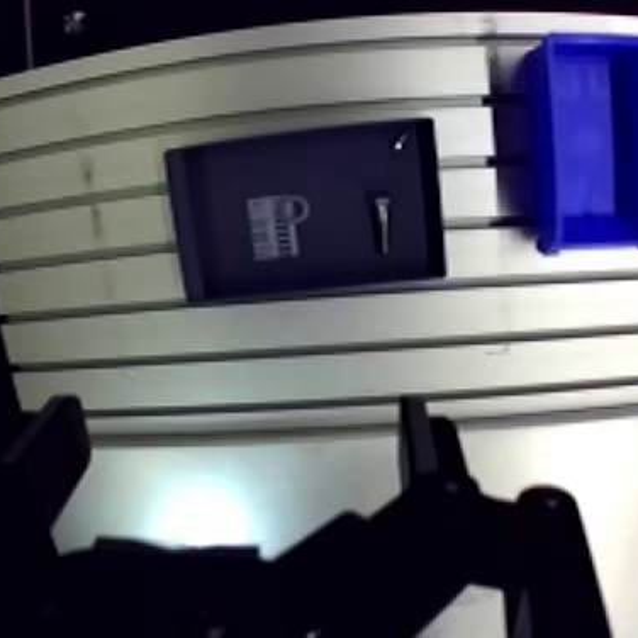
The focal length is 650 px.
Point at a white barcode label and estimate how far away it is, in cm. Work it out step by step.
Position in the image: (280, 211)
Edge pixels: (277, 195), (281, 256)
Size in the image = sqrt((281 - 277)^2 + (256 - 195)^2) = 61 px
Real size: about 5.0 cm
Distance from the camera = focal length * real size / size in the image = 650 * 5.0 / 61 = 53.3 cm
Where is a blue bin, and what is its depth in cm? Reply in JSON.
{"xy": [601, 77], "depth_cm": 47.5}
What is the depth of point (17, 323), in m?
0.558
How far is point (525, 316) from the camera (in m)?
0.543
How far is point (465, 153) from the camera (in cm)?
50.1
